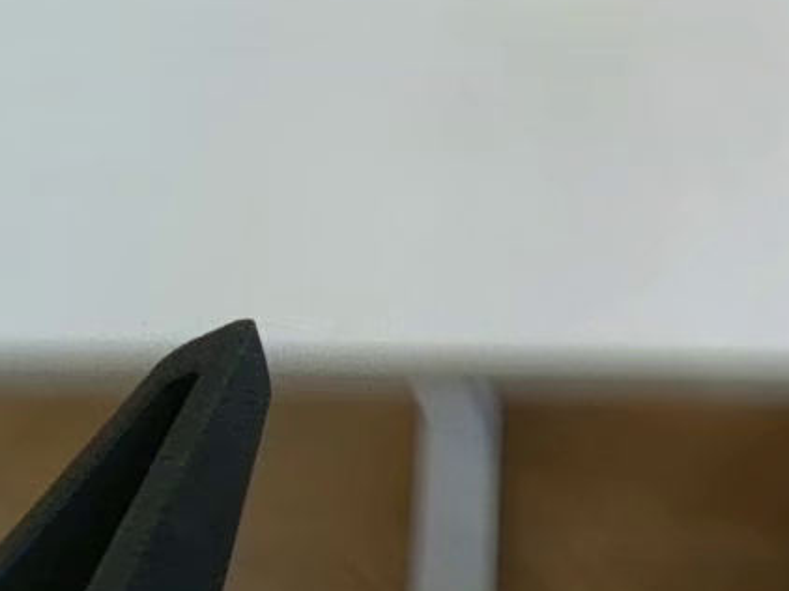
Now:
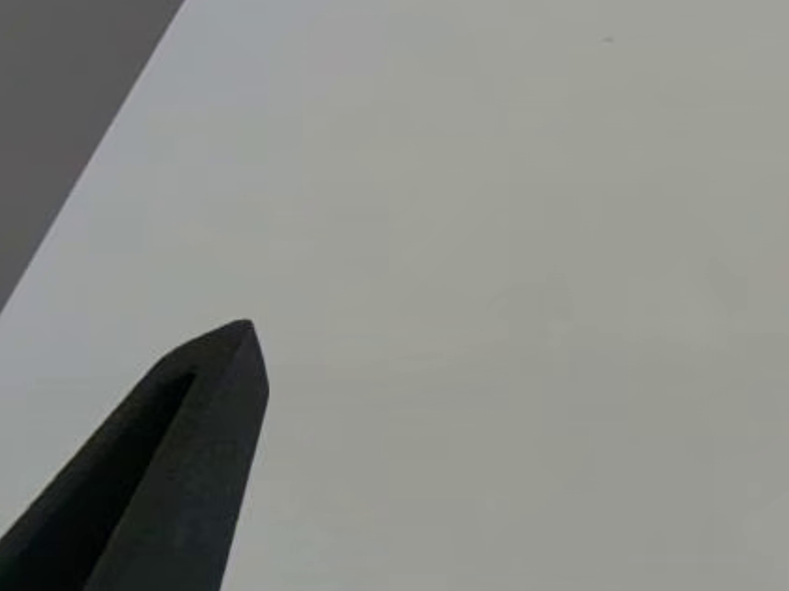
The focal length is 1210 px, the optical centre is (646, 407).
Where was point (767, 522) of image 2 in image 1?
[668, 32]
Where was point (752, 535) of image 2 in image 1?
[653, 44]
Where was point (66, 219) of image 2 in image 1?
out of view
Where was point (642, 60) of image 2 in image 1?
out of view
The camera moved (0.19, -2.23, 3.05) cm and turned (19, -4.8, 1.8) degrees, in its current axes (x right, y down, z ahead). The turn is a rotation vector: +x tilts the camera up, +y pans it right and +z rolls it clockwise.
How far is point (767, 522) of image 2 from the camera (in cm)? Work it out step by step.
In image 1: (668, 32)
Lens distortion: small
Corrected for the turn = (668, 32) rotated by (-19, 4.8, -1.8) degrees = (762, 442)
Disparity in y = 442 - 522 = -80 px
Pixels from centre = 442 - 407 = 35 px
Depth = (focal length * move down - pixels from centre * move ahead) / disparity = (1210 * (-2.23) - 35 * 3.05) / (-80) = (-2698.3 - 106.75) / (-80) = -2805.05 / (-80) = 35.1 cm
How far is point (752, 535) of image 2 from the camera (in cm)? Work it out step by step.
In image 1: (653, 44)
Lens distortion: small
Corrected for the turn = (653, 44) rotated by (-19, 4.8, -1.8) degrees = (748, 454)
Disparity in y = 454 - 535 = -81 px
Pixels from centre = 454 - 407 = 47 px
Depth = (focal length * move down - pixels from centre * move ahead) / disparity = (1210 * (-2.23) - 47 * 3.05) / (-81) = (-2698.3 - 143.35) / (-81) = -2841.65 / (-81) = 35.1 cm
